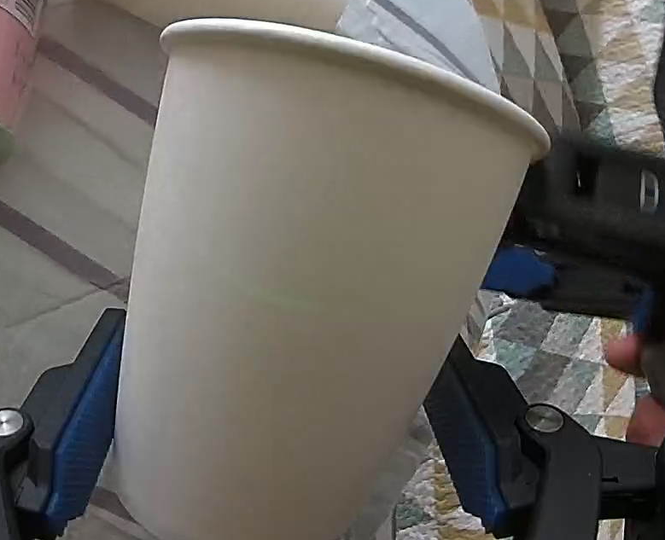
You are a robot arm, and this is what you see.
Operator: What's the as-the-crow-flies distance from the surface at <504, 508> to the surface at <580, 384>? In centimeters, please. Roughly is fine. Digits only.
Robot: 98
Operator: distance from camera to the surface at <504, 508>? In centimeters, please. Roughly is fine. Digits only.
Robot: 7
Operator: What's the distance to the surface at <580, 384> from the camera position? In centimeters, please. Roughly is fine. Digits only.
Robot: 92
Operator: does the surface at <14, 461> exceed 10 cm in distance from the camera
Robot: No.
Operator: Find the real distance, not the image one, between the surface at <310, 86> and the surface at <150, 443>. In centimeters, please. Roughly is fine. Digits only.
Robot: 7
